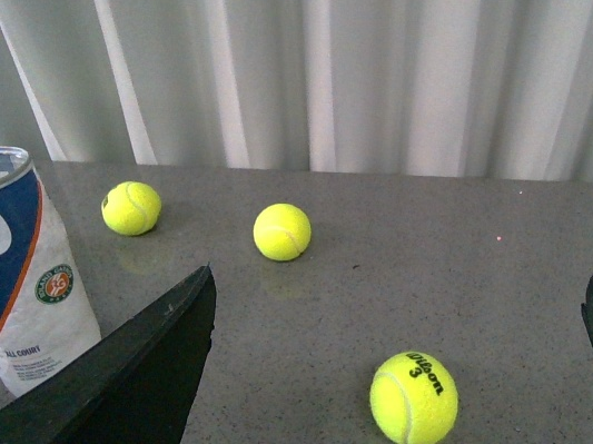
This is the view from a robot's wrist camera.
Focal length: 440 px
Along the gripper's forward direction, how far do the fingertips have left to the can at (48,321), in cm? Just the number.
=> 14.5
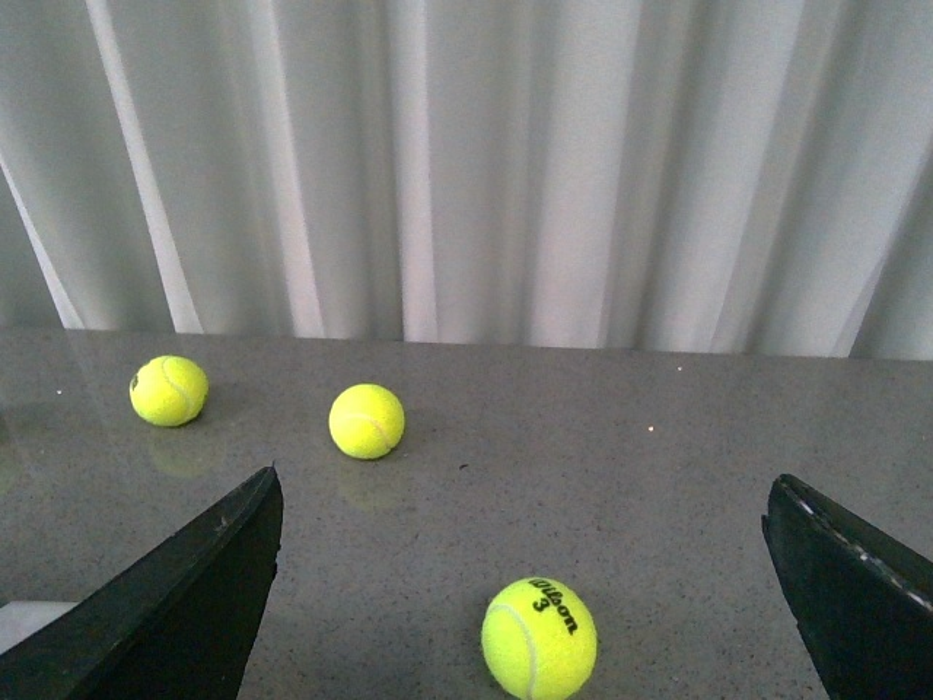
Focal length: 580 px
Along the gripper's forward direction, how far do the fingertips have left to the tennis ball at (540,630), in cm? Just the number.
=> 12.4
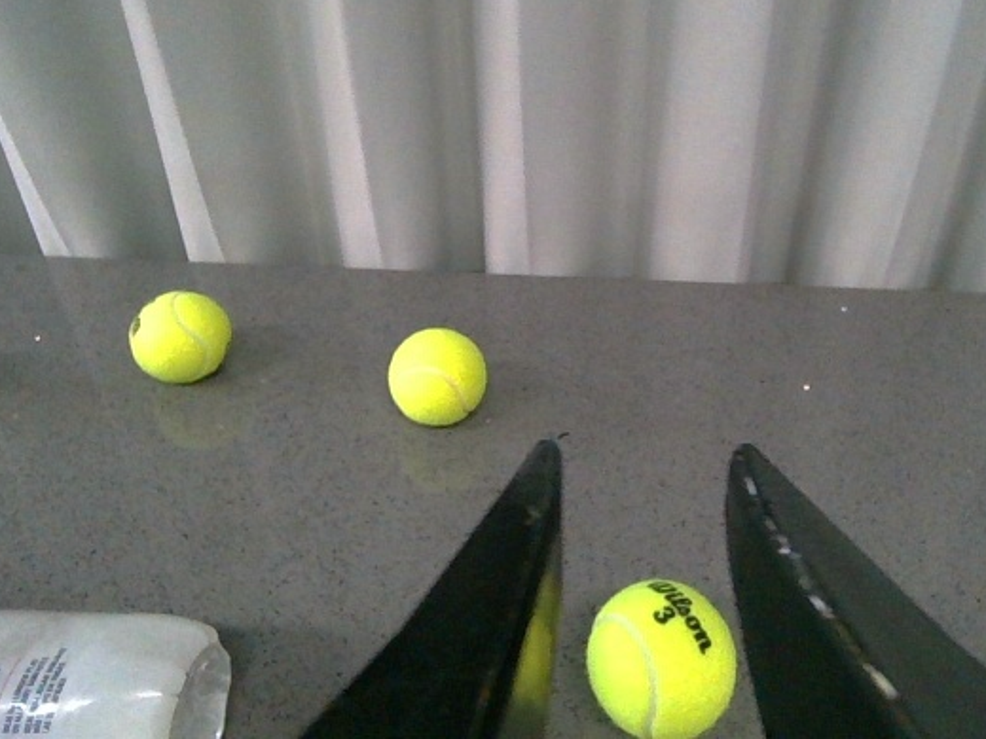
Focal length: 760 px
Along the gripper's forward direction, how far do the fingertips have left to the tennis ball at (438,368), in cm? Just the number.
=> 33.4
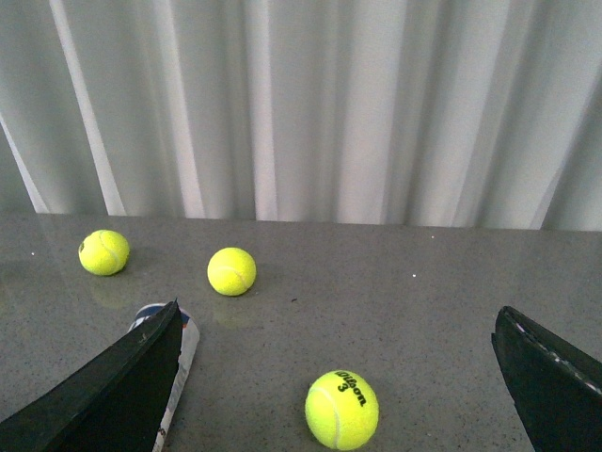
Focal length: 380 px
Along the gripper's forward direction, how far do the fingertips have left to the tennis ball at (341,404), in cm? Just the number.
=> 12.6
